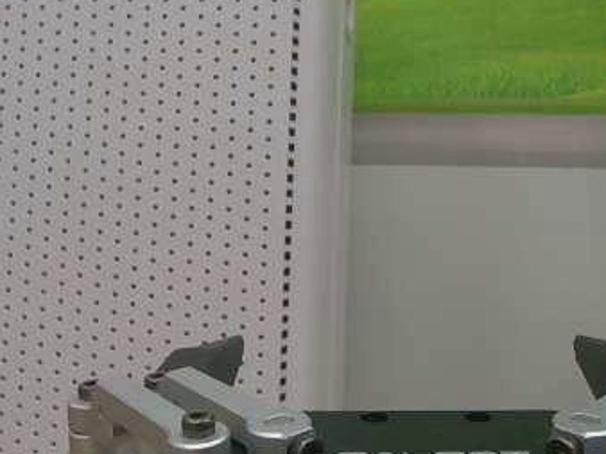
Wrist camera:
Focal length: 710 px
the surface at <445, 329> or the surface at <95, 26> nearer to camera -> It's the surface at <95, 26>.
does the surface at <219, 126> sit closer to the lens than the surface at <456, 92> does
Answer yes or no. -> yes
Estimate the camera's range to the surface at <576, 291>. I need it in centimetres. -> 108.1 centimeters.
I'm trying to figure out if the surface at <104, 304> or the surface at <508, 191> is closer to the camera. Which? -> That's the surface at <104, 304>.
